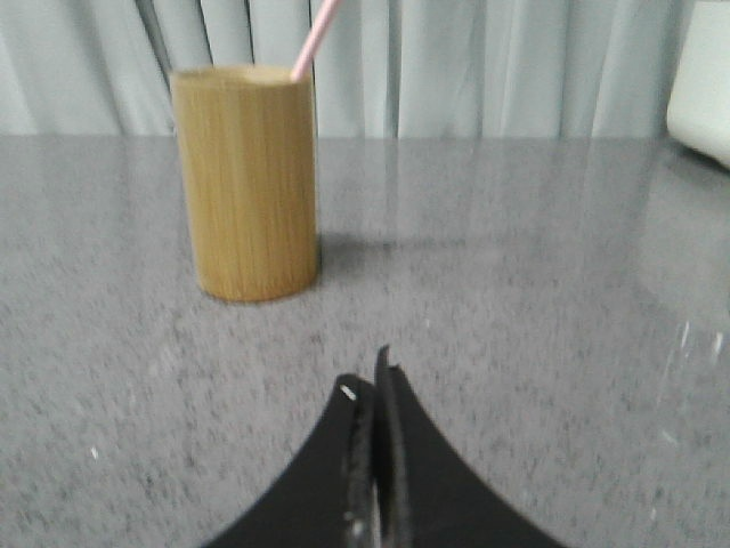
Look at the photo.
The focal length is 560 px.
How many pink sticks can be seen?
Just one
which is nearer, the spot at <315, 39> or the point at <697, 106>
spot at <315, 39>
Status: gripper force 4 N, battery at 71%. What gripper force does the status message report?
4 N
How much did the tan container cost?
The photo can't tell
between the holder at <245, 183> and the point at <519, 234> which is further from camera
point at <519, 234>
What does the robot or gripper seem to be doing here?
It seems to be working with the tan container on the speckled counter, perhaps putting something in it or taking something out.
